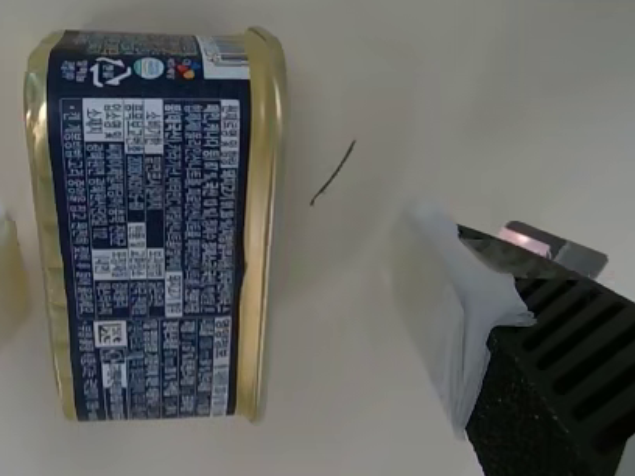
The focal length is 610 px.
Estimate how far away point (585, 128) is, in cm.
20.6
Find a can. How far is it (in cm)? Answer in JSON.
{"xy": [156, 128], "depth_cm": 12.2}
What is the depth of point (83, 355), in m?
0.142
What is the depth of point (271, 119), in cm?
12.6
